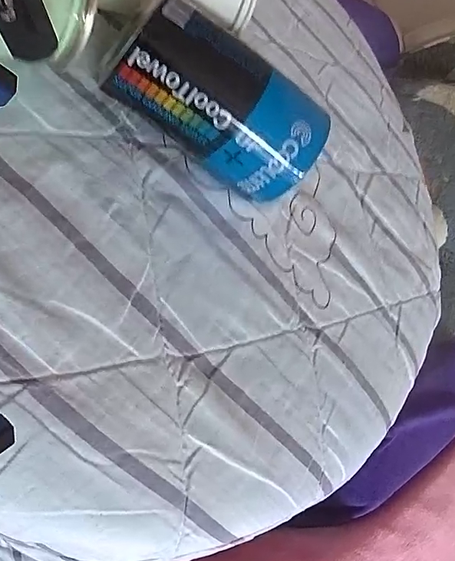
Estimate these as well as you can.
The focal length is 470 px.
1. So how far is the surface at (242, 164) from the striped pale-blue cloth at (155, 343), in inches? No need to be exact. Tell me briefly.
~4 inches
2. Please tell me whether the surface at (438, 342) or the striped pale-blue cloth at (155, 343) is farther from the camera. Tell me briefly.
The surface at (438, 342) sits farther back.
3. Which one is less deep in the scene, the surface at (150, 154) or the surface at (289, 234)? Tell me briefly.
The surface at (150, 154) is nearer.
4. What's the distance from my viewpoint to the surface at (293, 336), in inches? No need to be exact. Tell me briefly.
The depth is 10 inches.
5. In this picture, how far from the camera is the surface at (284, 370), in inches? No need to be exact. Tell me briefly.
It's 10 inches away.
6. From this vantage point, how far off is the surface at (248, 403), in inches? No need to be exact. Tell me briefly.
About 9 inches from the camera.
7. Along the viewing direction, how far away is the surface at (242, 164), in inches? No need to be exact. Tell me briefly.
Approximately 9 inches.
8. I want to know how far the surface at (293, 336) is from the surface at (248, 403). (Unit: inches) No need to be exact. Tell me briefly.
Best guess: 2 inches.
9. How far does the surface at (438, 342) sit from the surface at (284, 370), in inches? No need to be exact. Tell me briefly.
~24 inches
